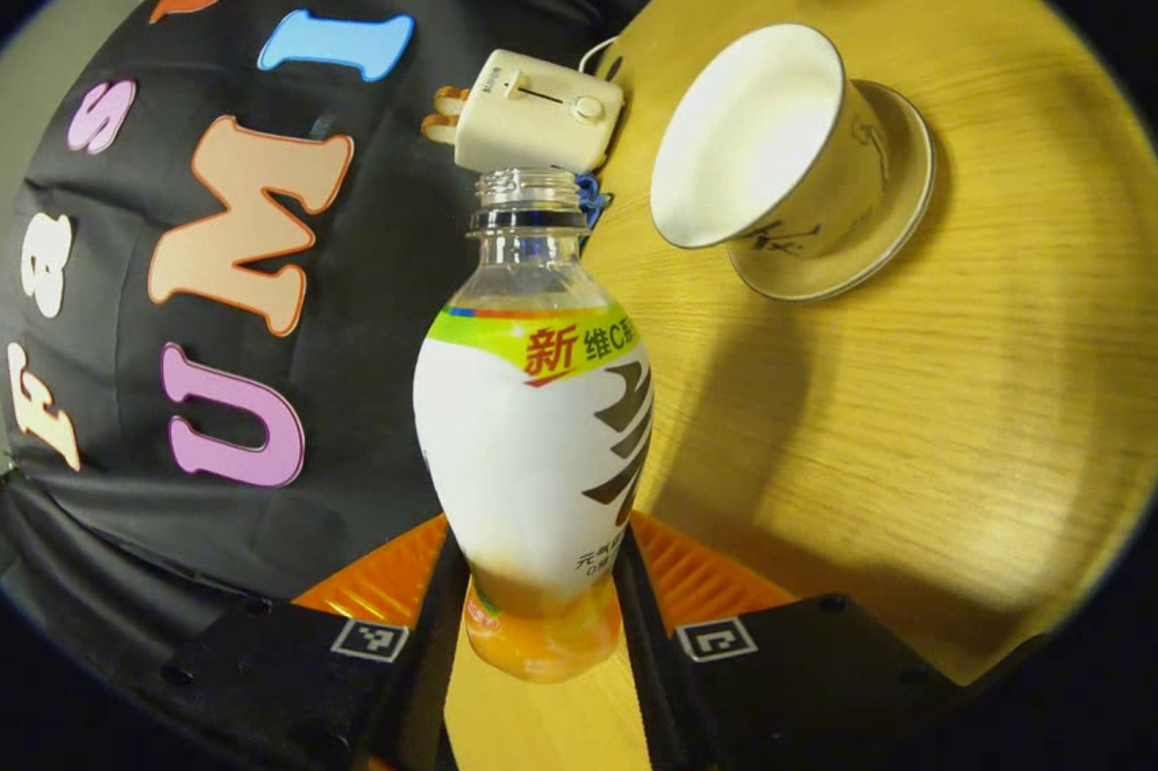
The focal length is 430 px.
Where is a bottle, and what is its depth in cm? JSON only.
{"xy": [534, 365], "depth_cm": 8.4}
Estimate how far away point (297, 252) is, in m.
0.60
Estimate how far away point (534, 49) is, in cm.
60.2
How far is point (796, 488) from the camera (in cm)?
10.1
